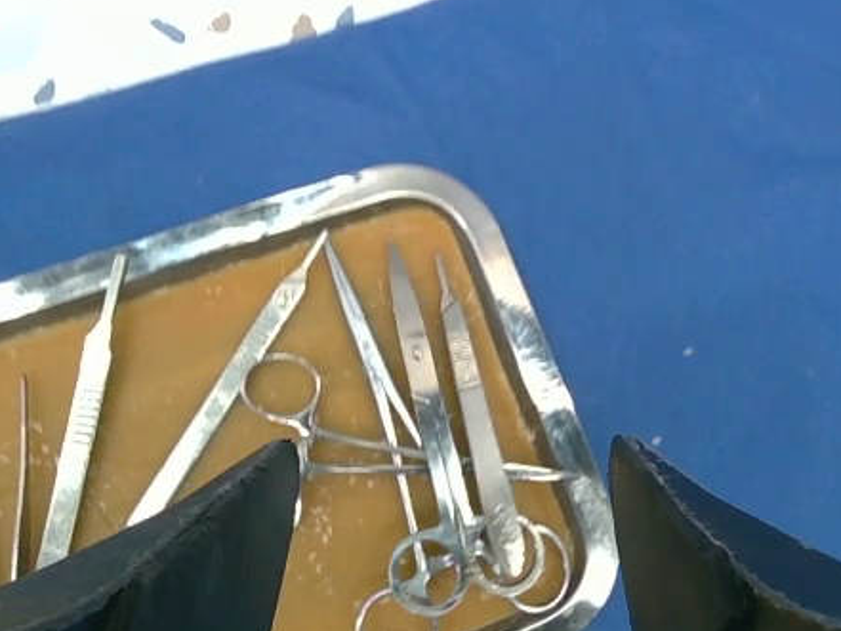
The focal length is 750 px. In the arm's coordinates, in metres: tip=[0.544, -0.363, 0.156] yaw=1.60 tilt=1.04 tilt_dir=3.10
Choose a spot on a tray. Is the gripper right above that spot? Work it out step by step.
Tray: at (203, 277)
Going straight down, the gripper lands at: (426, 458)
Gap right in the picture ≈ -0.083 m
Gap up in the picture ≈ 0.065 m
Picture right, in the arm's axes = (cos(yaw), sin(yaw)) = (cos(1.60), sin(1.60)) = (-0.029, 1.000)
Picture up, in the arm's axes = (-sin(yaw), cos(yaw)) = (-1.000, -0.029)
Move = gap right × picture right + gap up × picture up = -0.083 × (-0.029, 1.000) + 0.065 × (-1.000, -0.029) = (-0.063, -0.085) m
Goal = tip + move = (0.544, -0.363) + (-0.063, -0.085) = (0.481, -0.448) m
Distance to move = √((-0.063)² + (-0.085)²) = 0.106 m
Lined up (within 0.02 m)? 0.106 ≥ 0.02, so no
